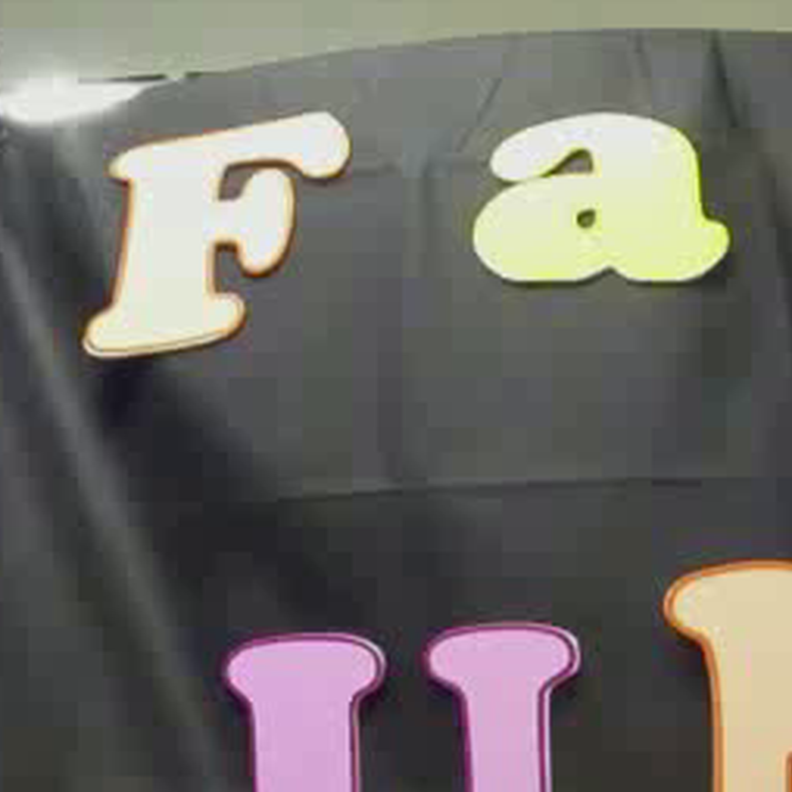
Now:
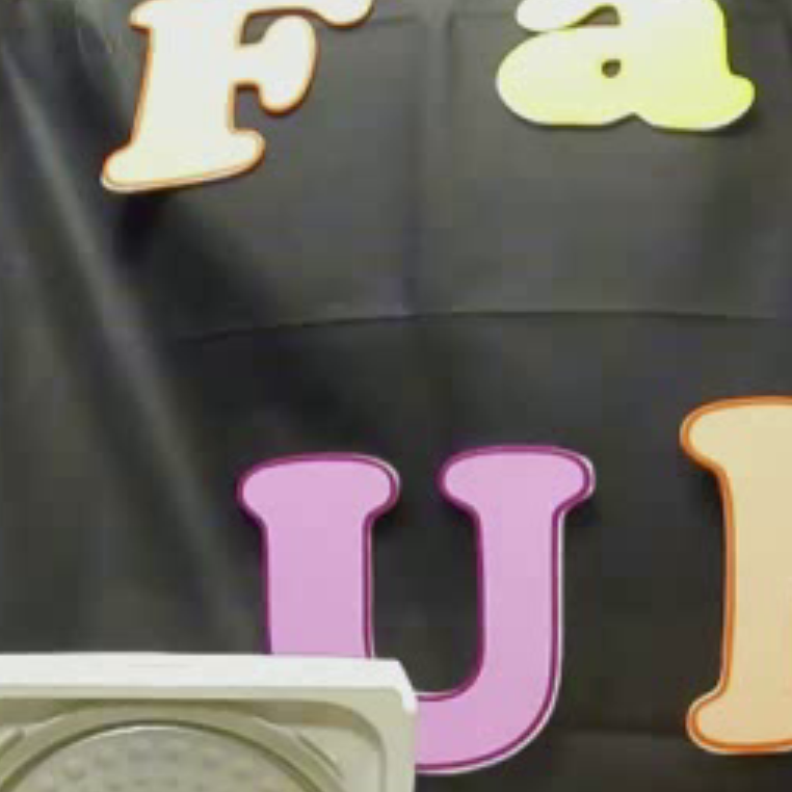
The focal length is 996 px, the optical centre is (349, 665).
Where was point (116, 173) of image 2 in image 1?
[98, 337]
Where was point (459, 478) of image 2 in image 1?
[445, 658]
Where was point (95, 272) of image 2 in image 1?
[78, 443]
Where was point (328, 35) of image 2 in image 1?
[306, 190]
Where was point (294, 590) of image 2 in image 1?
[282, 773]
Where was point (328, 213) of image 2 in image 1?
[309, 382]
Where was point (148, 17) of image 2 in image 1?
[128, 169]
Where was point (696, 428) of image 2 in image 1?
[680, 598]
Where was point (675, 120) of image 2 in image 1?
[651, 271]
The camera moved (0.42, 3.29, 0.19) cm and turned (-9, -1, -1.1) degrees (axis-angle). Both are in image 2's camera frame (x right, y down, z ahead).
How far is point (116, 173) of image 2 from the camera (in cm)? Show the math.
In image 1: (98, 337)
Lens distortion: too large to triangulate
Depth ≈ 88.8 cm
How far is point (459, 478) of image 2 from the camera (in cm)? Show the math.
In image 1: (445, 658)
Lens distortion: too large to triangulate
Depth ≈ 76.8 cm
